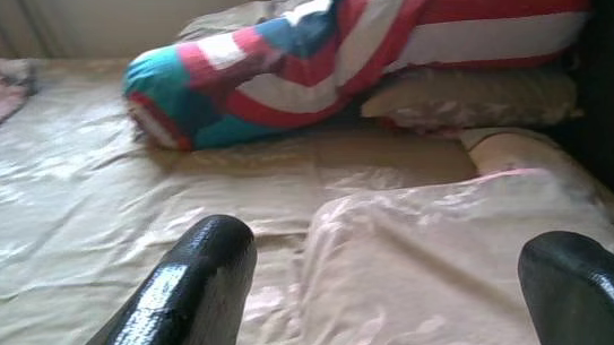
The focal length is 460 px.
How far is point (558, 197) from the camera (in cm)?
55.7
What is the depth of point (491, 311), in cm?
43.1
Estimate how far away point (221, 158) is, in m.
0.86
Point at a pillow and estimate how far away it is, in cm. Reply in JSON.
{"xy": [424, 98], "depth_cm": 83.1}
